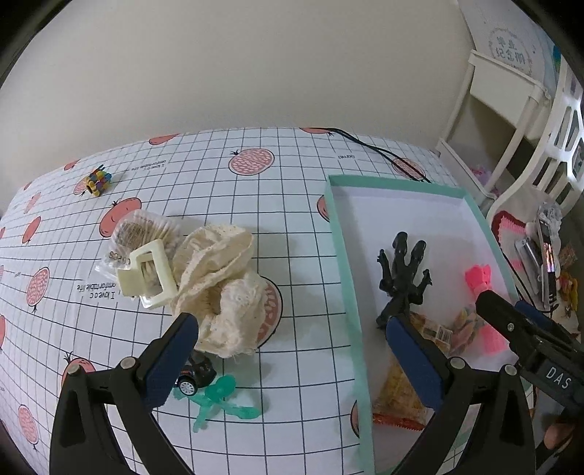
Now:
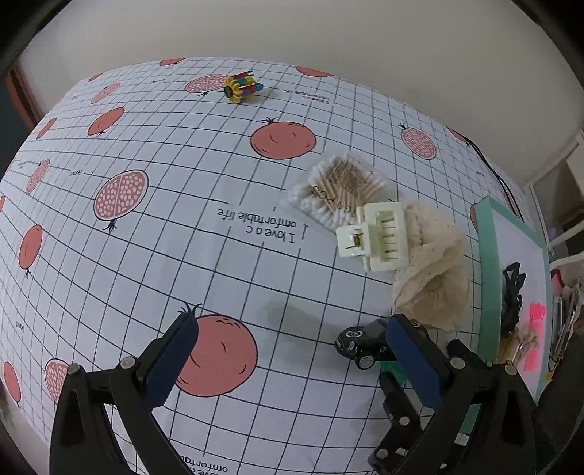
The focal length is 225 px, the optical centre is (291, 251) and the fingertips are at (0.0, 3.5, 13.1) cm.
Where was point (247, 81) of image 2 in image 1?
[98, 176]
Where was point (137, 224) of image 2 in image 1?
[45, 305]
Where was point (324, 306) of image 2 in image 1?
[132, 344]
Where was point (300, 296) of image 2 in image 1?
[117, 338]
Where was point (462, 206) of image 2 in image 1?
[303, 203]
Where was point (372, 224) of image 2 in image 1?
[134, 268]
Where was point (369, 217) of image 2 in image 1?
[133, 263]
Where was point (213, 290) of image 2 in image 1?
[76, 341]
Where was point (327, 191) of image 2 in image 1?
[118, 252]
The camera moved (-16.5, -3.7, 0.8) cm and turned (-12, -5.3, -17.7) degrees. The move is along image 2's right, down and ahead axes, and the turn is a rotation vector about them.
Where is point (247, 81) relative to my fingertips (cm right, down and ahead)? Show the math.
Match in image 1: (98, 176)
Lens distortion: too large to triangulate
Depth ≈ 21.0 cm
Right of the camera ≈ -5.3 cm
Down from the camera ≈ -20.5 cm
From the fingertips = (right, down, depth) - fingertips = (-5.3, -20.5, 21.0) - (0.0, 3.5, 13.1) = (-5.3, -24.0, 7.9) cm
Would closing now pinch that exact spot? no
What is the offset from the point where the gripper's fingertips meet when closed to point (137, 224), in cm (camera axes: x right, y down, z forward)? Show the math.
Match in image 1: (45, 305)
Lens distortion: too large to triangulate
Depth ≈ 16.6 cm
Right of the camera ≈ -13.7 cm
Down from the camera ≈ -2.4 cm
From the fingertips = (right, down, depth) - fingertips = (-13.7, -2.4, 16.6) - (0.0, 3.5, 13.1) = (-13.7, -5.9, 3.5) cm
Would closing now pinch that exact spot? no
